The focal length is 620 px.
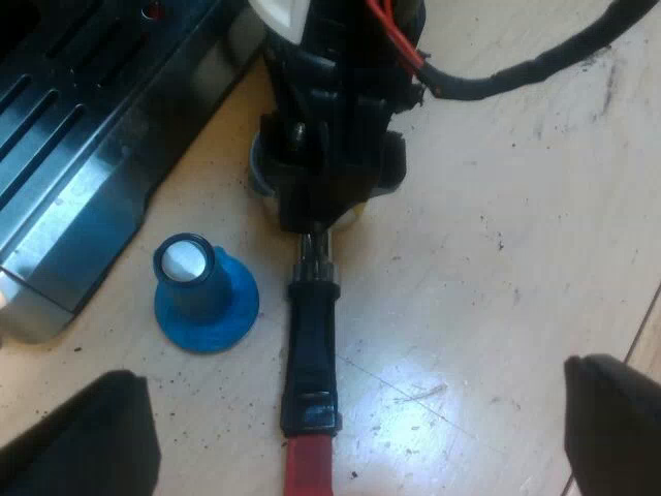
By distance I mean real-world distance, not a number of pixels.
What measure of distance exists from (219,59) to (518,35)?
181 mm

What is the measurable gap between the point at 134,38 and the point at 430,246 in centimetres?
17.7

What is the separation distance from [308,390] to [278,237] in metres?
0.089

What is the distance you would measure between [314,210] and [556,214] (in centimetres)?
14.9

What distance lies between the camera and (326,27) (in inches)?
8.30

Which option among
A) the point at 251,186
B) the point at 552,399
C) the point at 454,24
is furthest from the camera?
the point at 454,24

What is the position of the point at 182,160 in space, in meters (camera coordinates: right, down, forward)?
(-0.085, -0.056, 0.340)

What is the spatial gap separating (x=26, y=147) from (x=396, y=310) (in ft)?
0.613

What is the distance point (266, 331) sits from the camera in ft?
1.022

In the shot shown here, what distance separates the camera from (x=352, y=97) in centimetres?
21.9

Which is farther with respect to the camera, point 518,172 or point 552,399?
point 518,172

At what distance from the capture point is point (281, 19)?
0.200 m

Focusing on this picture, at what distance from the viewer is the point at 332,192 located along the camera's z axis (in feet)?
0.786

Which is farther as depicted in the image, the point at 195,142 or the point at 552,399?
the point at 195,142

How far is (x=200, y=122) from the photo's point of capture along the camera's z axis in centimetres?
33.4

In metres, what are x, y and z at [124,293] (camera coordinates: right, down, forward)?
(-0.107, 0.015, 0.315)

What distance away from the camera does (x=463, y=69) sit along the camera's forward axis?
14.45 inches

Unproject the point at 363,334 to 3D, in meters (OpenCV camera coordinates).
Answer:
(0.012, 0.035, 0.313)

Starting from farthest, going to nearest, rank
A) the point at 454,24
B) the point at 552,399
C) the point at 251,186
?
the point at 454,24 > the point at 251,186 > the point at 552,399

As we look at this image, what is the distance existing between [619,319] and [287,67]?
0.701 ft

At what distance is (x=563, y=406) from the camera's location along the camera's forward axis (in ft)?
1.002

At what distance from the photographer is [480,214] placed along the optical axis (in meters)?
0.337

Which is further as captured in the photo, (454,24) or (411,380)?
(454,24)
